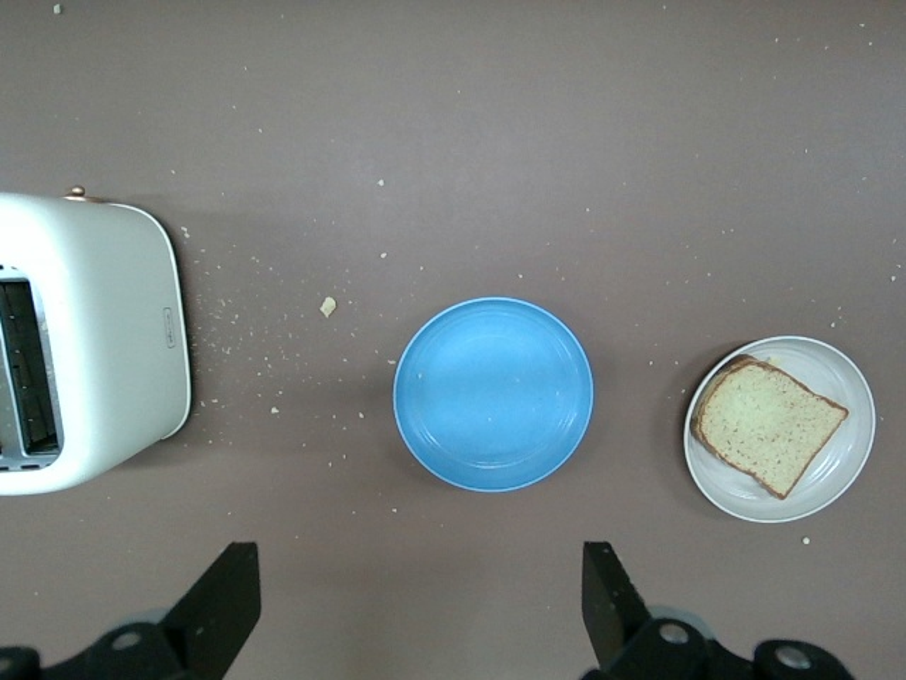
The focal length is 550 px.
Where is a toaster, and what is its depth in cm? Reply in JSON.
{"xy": [99, 354], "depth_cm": 40.3}
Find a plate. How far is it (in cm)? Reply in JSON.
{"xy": [835, 473], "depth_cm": 57.6}
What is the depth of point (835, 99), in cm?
52.9
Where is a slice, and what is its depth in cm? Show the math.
Position in the image: (766, 425)
Opposite edges: (734, 467), (793, 378)
Size in the image = sqrt((793 - 734)^2 + (467 - 378)^2) = 107 px
Real size: about 10.7 cm
Distance from the camera = focal length * real size / size in the image = 550 * 10.7 / 107 = 55.0 cm
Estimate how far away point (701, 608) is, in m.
0.610
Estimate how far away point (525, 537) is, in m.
0.592
